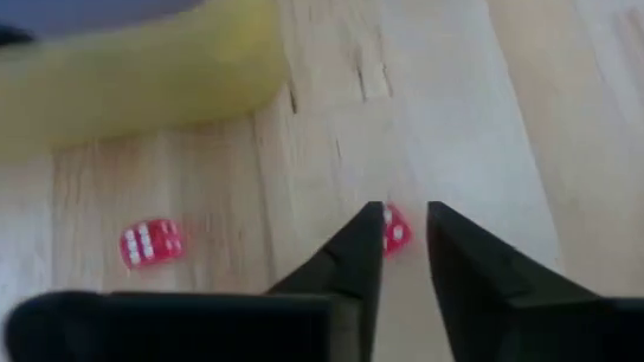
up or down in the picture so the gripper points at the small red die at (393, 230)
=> down
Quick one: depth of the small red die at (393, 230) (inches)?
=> 5
